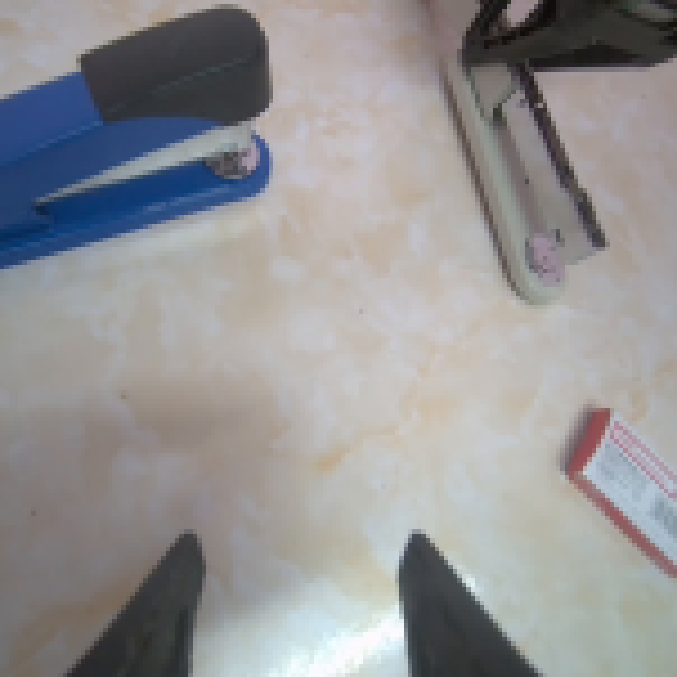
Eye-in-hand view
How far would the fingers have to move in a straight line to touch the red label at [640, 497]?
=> Approx. 190 mm.
